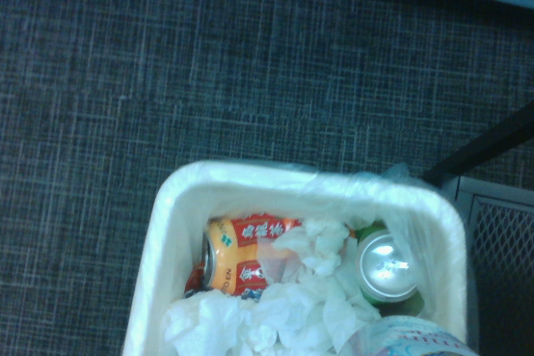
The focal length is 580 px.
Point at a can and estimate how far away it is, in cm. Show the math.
Location: (387, 268)
Edge pixels: (375, 230), (395, 301)
Size in pixels = sqrt((395 - 375)^2 + (301 - 230)^2) = 74 px
Real size ≈ 5.5 cm
Distance from the camera = focal length * real size / size in pixels = 580 * 5.5 / 74 = 43.1 cm
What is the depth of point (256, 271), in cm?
50.0
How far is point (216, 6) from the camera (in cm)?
78.5
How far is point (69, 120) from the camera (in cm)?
77.1
